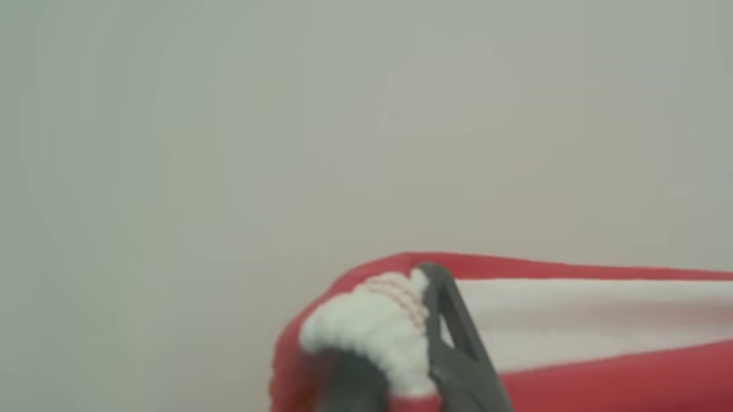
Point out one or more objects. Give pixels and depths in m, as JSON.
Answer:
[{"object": "pale wall", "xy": [124, 120], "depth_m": 0.232}]

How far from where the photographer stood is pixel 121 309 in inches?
9.33

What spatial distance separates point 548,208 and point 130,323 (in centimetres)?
30.5

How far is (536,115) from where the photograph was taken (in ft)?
1.260

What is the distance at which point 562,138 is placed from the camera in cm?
39.8

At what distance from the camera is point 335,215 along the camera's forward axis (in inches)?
13.23

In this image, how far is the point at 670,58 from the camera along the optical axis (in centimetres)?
42.4

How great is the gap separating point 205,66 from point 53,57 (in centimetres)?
6.4

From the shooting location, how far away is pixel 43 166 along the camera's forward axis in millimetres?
218

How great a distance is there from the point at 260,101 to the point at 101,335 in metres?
0.137

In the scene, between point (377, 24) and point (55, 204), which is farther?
point (377, 24)

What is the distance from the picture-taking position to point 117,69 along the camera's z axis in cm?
23.1

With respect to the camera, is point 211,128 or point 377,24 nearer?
point 211,128

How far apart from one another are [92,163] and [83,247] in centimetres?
3.6

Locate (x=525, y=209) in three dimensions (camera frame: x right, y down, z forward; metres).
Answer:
(0.120, 0.003, 0.397)

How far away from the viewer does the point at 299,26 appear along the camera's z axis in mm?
291

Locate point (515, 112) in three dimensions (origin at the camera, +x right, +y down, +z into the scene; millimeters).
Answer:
(105, -65, 377)

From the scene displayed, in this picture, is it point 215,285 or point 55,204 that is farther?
point 215,285
